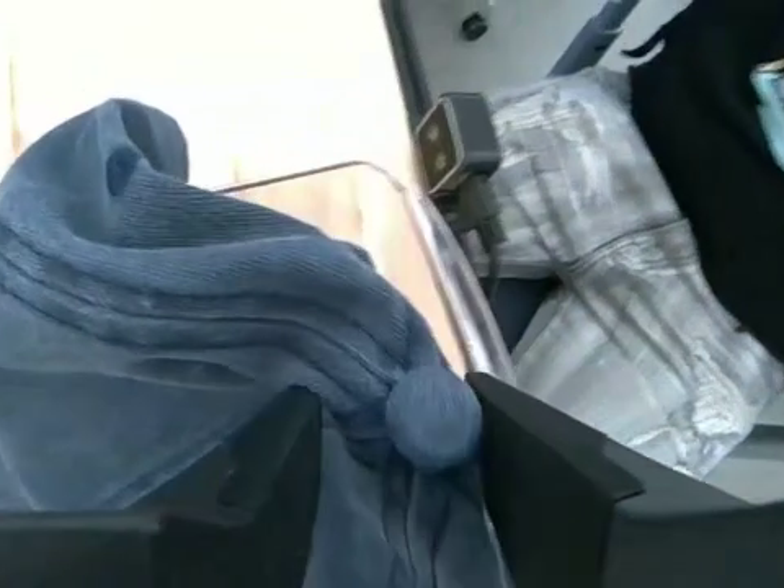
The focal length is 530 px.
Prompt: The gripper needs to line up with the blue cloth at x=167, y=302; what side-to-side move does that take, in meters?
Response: 0.047 meters left, approximately.

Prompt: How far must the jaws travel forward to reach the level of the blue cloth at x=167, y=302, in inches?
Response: Roughly 0.4 inches ahead of the tips.

